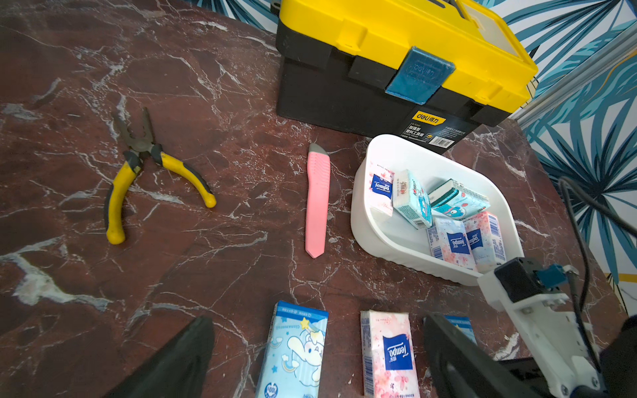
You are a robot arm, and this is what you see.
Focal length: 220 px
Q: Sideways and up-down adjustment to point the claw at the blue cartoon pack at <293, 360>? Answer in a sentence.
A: To line the gripper up with the blue cartoon pack at <293, 360>, it should move 0.9 inches left and 4.7 inches down.
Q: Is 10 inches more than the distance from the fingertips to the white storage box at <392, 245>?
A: yes
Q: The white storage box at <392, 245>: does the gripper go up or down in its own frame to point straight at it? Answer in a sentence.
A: In the gripper frame, pointing straight at the white storage box at <392, 245> requires the gripper to move down.
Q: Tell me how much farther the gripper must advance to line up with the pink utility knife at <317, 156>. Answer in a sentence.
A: Looking down the gripper's axis, the fingertips are behind the pink utility knife at <317, 156> by 10.0 inches.
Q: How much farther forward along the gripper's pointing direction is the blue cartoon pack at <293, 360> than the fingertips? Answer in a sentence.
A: The axial distance from the jaws to the blue cartoon pack at <293, 360> is 2.1 inches.
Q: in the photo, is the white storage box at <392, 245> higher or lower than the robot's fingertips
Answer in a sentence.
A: The white storage box at <392, 245> is higher in the photo.
